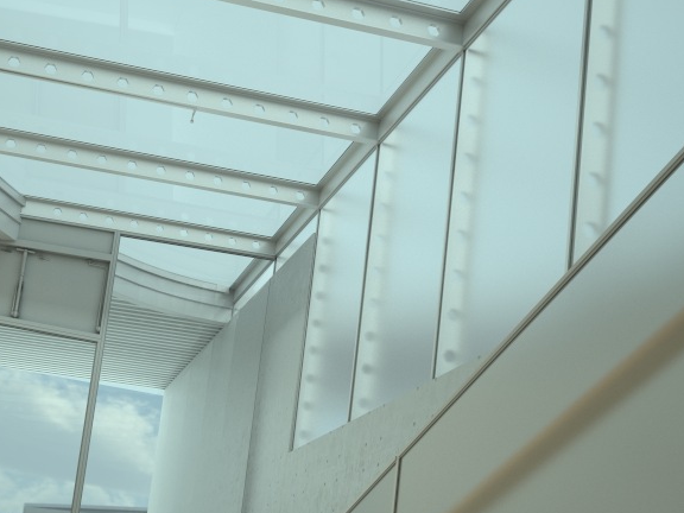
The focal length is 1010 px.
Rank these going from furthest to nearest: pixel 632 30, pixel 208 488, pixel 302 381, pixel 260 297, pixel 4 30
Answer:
pixel 260 297 → pixel 208 488 → pixel 302 381 → pixel 4 30 → pixel 632 30

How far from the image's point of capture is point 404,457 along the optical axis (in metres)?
3.17

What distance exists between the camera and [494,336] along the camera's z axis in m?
6.41

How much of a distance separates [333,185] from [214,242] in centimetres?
230

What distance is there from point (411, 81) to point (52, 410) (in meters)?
5.38

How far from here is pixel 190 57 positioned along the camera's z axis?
28.9 feet

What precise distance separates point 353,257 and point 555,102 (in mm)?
3508

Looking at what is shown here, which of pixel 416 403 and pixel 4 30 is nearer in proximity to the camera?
pixel 416 403

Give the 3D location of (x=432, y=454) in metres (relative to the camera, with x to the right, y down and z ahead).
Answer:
(0.27, 0.58, 2.97)

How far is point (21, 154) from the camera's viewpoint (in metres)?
10.2

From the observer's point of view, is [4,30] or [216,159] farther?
[216,159]

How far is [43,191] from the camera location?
460 inches

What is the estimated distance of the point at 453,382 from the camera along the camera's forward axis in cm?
674

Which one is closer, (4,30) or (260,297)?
(4,30)

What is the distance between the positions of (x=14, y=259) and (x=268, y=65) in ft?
14.6

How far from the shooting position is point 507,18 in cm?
746

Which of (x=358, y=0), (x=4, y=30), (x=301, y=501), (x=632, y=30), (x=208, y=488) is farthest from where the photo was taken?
(x=208, y=488)

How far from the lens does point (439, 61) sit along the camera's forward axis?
335 inches

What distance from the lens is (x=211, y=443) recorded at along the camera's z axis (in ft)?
38.2

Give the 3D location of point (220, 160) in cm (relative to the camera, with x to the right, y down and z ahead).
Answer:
(-125, -94, 1068)

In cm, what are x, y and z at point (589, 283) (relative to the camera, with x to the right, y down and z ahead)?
(56, 7, 239)

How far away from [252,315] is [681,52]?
774 cm

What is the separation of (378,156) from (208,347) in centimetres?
365
